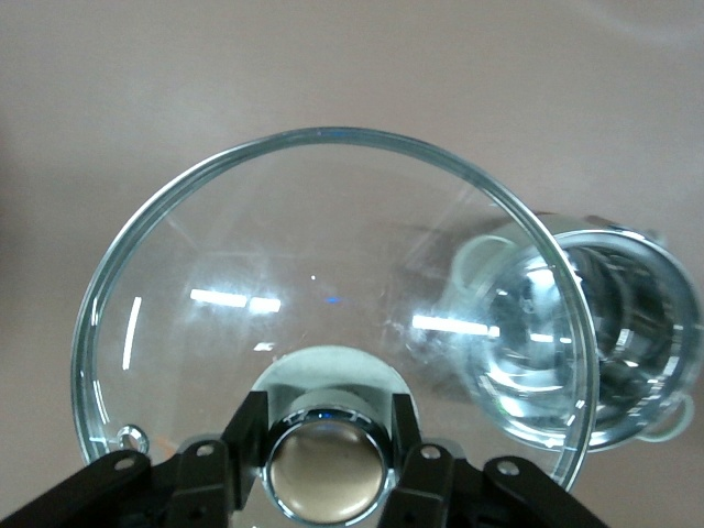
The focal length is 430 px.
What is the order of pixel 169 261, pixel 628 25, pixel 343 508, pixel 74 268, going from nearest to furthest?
1. pixel 343 508
2. pixel 169 261
3. pixel 628 25
4. pixel 74 268

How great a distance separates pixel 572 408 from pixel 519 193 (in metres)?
0.376

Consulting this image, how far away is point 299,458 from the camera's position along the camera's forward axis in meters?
0.137

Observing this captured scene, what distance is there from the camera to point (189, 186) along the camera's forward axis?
187mm

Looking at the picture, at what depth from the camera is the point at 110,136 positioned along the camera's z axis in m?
0.532

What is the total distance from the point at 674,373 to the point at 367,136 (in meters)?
0.454

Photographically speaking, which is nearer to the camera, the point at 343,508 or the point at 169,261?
the point at 343,508

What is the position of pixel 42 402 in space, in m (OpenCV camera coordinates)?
(-0.450, 0.191, 0.607)

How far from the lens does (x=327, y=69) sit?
1.671 ft

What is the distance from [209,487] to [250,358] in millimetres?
165

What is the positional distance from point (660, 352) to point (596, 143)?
9.92 inches

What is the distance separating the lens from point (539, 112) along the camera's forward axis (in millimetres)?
510

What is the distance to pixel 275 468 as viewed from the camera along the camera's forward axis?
0.449 ft

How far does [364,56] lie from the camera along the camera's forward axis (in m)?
0.505

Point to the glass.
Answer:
(319, 319)

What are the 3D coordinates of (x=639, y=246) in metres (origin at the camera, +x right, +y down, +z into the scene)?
(0.276, -0.021, 0.411)

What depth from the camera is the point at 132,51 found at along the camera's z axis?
51.2cm

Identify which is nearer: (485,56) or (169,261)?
(169,261)
